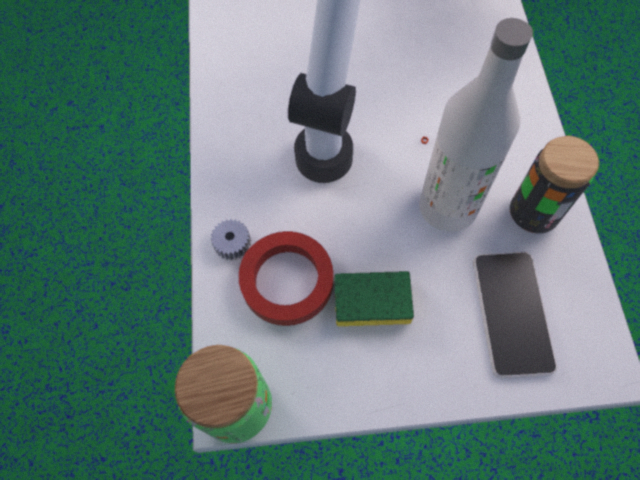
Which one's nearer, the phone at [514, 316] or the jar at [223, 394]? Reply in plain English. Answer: It looks like the jar is nearer.
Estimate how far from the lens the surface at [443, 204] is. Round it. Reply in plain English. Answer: Its depth is about 0.68 m.
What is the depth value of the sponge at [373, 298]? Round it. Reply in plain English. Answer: The depth is 0.67 m.
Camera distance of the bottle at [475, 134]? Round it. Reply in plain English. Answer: Roughly 0.55 m.
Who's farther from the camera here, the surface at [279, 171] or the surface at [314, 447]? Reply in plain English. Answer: The surface at [314, 447].
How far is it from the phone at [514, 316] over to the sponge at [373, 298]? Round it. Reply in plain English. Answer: It's about 0.17 m.
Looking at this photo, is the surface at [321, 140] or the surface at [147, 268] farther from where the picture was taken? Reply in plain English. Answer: Farther: the surface at [147, 268]
